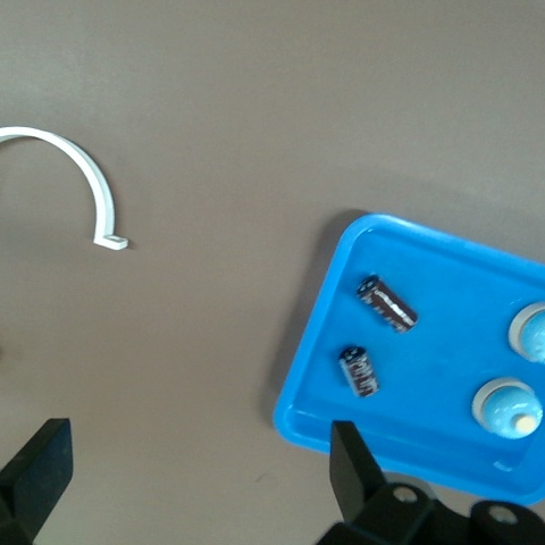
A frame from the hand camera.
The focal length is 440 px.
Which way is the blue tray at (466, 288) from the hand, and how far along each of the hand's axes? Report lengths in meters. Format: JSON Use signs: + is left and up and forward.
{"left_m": -0.260, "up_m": 0.024, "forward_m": 0.301}
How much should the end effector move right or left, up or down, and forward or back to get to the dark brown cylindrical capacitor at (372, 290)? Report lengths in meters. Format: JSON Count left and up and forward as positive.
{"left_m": -0.153, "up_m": 0.026, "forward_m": 0.274}
